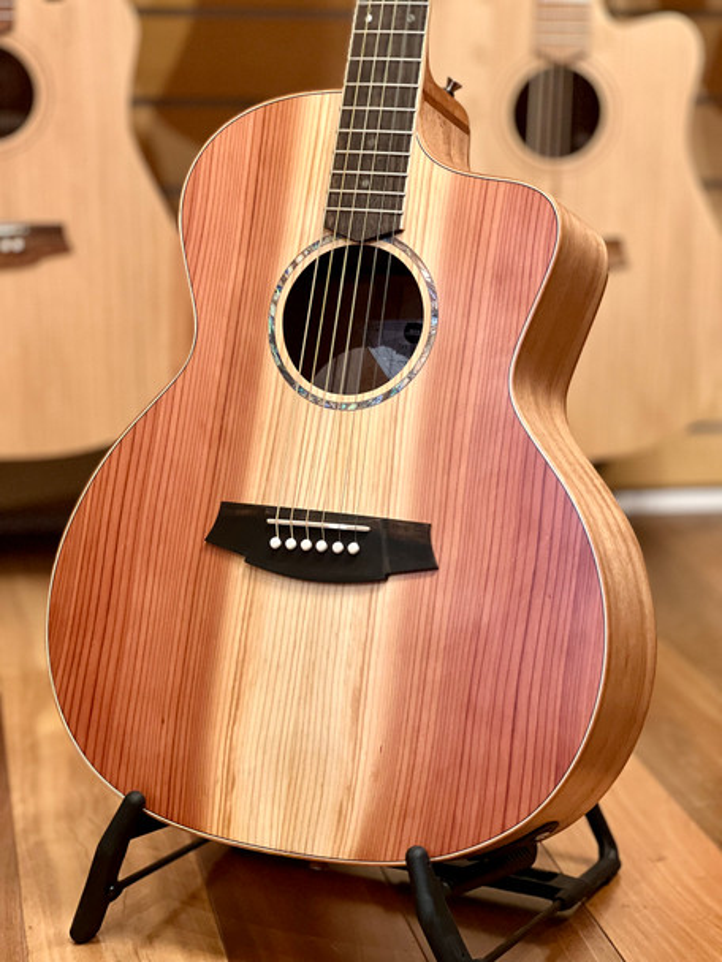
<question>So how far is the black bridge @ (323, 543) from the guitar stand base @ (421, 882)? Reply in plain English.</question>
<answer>About 22.7 cm apart.</answer>
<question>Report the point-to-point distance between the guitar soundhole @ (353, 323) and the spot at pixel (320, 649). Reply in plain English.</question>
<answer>roughly 22.4 cm</answer>
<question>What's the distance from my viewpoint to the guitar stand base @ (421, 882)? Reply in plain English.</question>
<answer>It's roughly 112.6 cm from the lens.</answer>
